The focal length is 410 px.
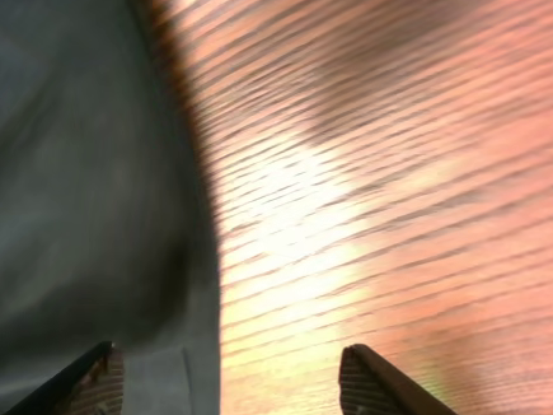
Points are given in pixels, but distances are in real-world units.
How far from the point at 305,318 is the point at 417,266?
0.160ft

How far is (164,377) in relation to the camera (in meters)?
0.191

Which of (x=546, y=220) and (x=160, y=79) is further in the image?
(x=546, y=220)

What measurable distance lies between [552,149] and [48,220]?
15.8 centimetres

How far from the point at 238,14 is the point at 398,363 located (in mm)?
157

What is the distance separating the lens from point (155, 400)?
7.97 inches

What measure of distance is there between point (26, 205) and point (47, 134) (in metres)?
0.031

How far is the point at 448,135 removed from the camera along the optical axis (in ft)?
0.397

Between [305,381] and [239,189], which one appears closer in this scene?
[239,189]

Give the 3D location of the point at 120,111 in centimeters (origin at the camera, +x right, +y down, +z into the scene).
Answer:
(-4.5, -2.8, 11.5)

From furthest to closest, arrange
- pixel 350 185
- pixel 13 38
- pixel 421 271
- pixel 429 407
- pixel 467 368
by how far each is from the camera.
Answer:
pixel 467 368 > pixel 421 271 > pixel 350 185 > pixel 13 38 > pixel 429 407

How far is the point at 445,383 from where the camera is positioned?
0.195 m

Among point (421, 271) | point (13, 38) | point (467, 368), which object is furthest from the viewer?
point (467, 368)

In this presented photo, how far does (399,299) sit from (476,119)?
7.4 cm

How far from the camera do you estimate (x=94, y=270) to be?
151 mm

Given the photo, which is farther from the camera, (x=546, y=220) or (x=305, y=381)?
(x=305, y=381)

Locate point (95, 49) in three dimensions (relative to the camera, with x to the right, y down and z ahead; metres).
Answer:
(-0.048, -0.042, 0.105)

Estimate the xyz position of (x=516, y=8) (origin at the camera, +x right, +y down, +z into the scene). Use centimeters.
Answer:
(5.5, -4.6, 10.1)

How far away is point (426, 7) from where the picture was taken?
101 millimetres

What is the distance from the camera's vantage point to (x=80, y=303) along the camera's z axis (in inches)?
6.30

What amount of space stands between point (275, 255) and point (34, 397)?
0.096m

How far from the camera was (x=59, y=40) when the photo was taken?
0.339ft

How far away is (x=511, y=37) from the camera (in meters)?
0.105
